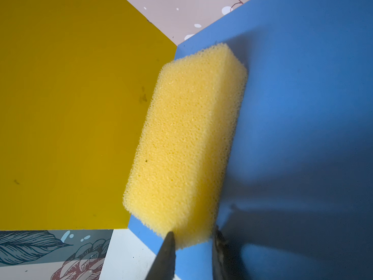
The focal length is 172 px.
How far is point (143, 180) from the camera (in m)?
0.117
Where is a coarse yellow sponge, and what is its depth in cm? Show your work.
Position in the image: (186, 139)
Endpoints: (162, 237), (207, 48)
Size in the image = √((207 − 162)² + (237 − 48)²) = 194 px
Real size ≈ 10.9 cm
Depth = focal length × real size / size in the image = 172 × 10.9 / 194 = 9.7 cm
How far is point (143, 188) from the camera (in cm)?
11.5
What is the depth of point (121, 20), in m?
0.162
